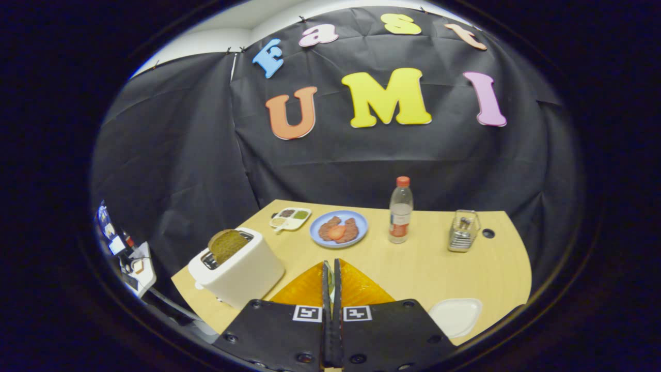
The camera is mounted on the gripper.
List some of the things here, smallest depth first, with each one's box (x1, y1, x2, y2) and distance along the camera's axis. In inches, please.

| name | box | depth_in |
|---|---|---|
| bread slice | [208, 229, 248, 265] | 11.3 |
| white toaster | [188, 227, 285, 309] | 11.4 |
| metal grater | [448, 210, 480, 252] | 13.9 |
| clear plastic bottle | [388, 176, 413, 243] | 16.6 |
| yellow letter M | [341, 68, 432, 128] | 21.4 |
| brown steak | [335, 218, 359, 243] | 21.6 |
| blue plate | [309, 210, 368, 249] | 23.2 |
| white divided sauce dish | [270, 207, 312, 231] | 26.2 |
| orange letter U | [265, 87, 317, 140] | 32.9 |

